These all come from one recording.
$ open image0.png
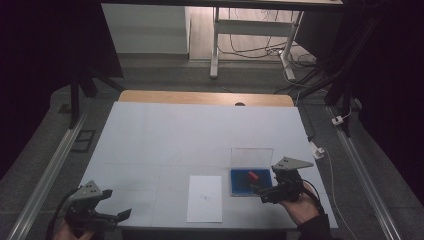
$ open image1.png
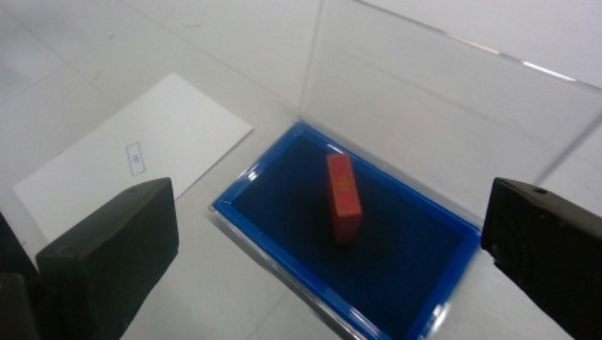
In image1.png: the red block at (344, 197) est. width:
1.2 centimeters
